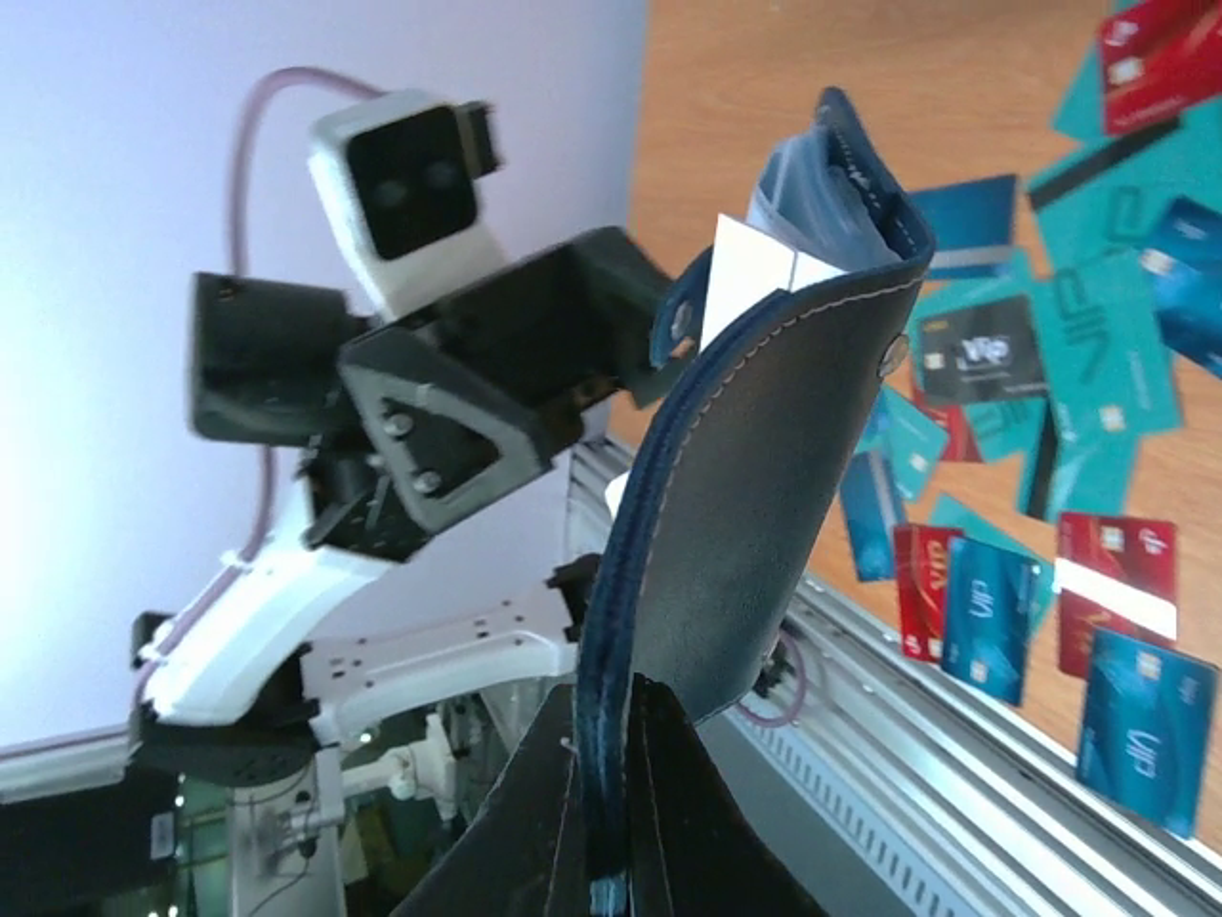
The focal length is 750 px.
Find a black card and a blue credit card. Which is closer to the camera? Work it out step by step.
Black card: pixel (978, 352), depth ~ 41.6 cm
Blue credit card: pixel (1148, 715), depth ~ 35.1 cm
Compare the depths: 35.1 < 41.6
Closer: blue credit card
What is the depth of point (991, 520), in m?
0.419
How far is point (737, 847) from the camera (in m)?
0.057
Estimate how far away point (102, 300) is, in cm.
64.5
